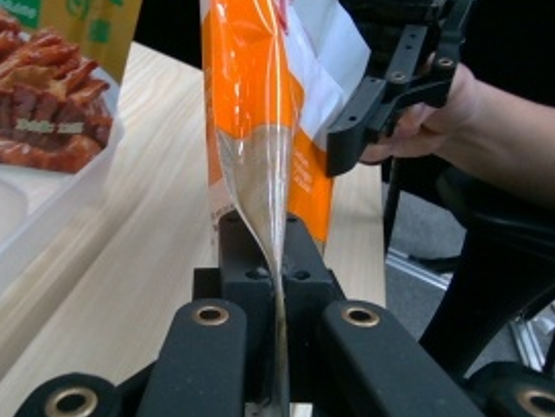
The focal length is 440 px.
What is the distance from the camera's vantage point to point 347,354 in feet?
0.215

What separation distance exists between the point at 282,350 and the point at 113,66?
0.252 meters

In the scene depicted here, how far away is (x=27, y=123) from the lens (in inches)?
10.37

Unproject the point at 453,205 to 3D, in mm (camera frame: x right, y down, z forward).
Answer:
(151, -2, 407)

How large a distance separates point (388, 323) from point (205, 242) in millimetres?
249

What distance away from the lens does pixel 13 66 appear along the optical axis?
242mm

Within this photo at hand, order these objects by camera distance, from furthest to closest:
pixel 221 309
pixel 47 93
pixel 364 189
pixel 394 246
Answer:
pixel 394 246 → pixel 364 189 → pixel 47 93 → pixel 221 309

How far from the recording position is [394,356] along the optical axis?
0.065 m

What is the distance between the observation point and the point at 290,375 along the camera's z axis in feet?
0.277

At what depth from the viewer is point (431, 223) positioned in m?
1.692

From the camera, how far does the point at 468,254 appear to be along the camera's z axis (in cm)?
47.3

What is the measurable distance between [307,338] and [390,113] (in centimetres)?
14.2

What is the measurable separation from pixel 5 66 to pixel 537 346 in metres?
1.553

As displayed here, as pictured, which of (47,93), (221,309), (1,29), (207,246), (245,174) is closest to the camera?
(221,309)

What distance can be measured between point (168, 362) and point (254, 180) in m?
0.047

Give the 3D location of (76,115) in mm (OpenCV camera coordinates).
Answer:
(-133, -61, 278)

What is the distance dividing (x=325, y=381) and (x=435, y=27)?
20.1 cm

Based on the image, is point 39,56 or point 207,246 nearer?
point 39,56

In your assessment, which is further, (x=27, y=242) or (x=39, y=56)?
(x=39, y=56)

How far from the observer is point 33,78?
9.87 inches

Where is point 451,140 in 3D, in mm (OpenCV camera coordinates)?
(133, -53, 363)

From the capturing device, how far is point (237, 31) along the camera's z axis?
0.352 ft

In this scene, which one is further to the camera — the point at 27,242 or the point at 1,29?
the point at 1,29
